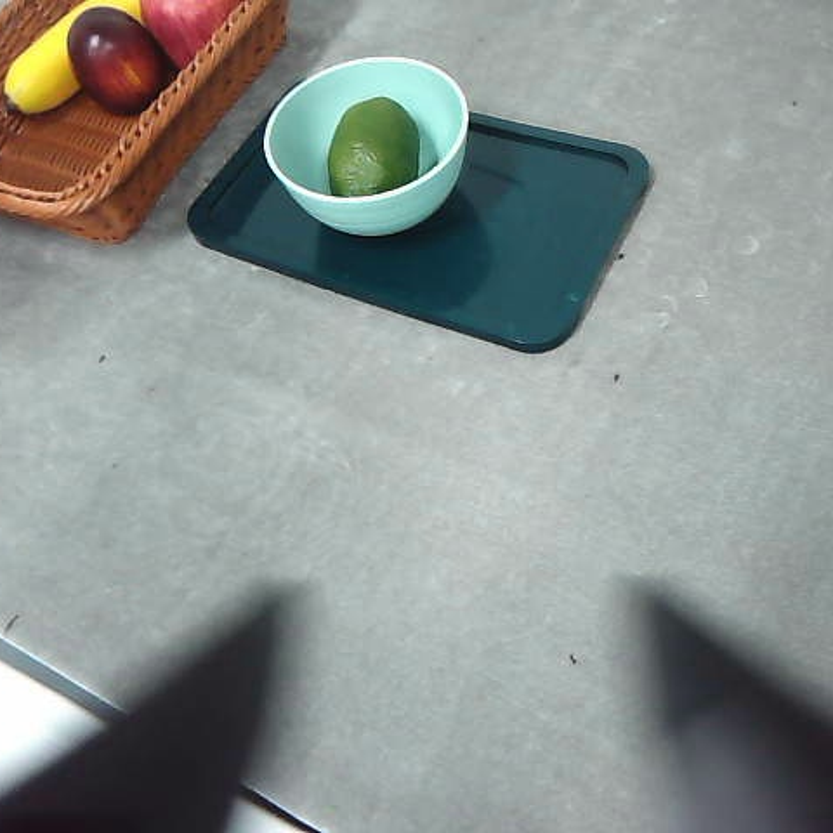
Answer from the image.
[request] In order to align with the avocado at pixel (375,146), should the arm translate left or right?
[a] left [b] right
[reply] [a] left
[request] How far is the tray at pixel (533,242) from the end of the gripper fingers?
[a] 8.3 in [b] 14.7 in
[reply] [b] 14.7 in
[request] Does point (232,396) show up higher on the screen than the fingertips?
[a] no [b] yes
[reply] [b] yes
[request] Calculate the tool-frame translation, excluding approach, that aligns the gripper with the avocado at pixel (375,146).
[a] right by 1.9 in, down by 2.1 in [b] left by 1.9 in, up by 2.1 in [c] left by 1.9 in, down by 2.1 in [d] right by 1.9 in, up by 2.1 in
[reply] [b] left by 1.9 in, up by 2.1 in
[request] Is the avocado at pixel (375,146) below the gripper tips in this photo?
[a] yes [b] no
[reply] [b] no
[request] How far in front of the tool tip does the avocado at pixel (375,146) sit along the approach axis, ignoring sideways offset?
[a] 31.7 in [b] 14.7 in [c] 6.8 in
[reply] [b] 14.7 in
